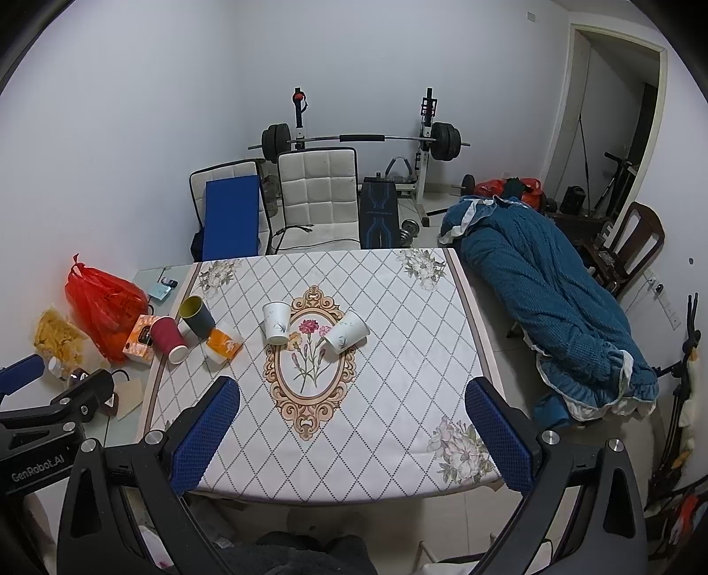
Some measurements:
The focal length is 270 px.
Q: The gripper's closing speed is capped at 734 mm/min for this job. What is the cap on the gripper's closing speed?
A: 734 mm/min
Q: Find the distance between the upright white cup @ (275, 323) and the camera. (in centimetres) Leave out the unit.
A: 60.0
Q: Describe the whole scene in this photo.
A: A table with a patterned floral cover stands in a white-walled room, with several cups and a red plastic bag toward its left side. Behind it are white padded chairs and a barbell on a rack, and to the right a blue cloth is draped over something large. Dark gripper jaws with blue pads reach in from the bottom of the view.
Q: I'd like to know which is nearer the camera: pixel (201, 305) or pixel (409, 71).
A: pixel (201, 305)
Q: In terms of distance to the camera, which is greater: pixel (405, 70) or pixel (192, 181)?
A: pixel (405, 70)
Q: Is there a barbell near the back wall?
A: Yes, a barbell rests on a rack by the back wall.
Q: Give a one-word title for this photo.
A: Tabletop
